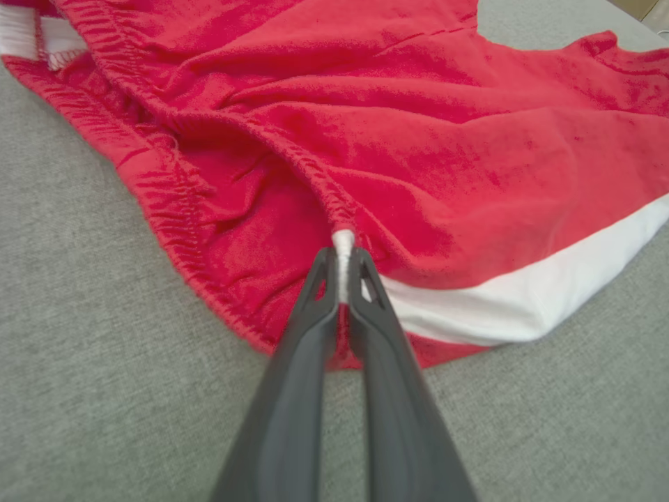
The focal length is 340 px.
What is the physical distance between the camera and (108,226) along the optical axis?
0.383 feet

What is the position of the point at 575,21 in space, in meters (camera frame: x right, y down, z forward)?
(0.240, -0.228, 0.320)

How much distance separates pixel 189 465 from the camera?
92 mm

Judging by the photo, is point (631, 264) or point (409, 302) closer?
point (409, 302)

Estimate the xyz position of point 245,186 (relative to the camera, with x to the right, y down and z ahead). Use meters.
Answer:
(-0.034, -0.025, 0.130)

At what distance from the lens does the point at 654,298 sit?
0.526 feet

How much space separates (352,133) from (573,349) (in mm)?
125

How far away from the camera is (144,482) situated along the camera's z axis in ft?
0.290

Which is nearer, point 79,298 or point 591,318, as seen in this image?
point 79,298

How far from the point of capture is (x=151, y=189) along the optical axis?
0.117 meters

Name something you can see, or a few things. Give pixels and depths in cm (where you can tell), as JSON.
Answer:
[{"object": "elastic waistband", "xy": [165, 202], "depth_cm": 11.7}, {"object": "white hem band", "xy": [548, 279]}]

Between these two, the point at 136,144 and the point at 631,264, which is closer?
the point at 136,144

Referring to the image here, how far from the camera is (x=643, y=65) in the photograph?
0.224 metres

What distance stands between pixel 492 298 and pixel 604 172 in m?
0.113

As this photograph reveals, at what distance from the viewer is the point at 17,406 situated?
8.9 centimetres

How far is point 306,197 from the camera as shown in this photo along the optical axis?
131 millimetres

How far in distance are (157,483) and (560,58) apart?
313mm

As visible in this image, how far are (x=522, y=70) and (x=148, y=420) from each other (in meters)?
0.274
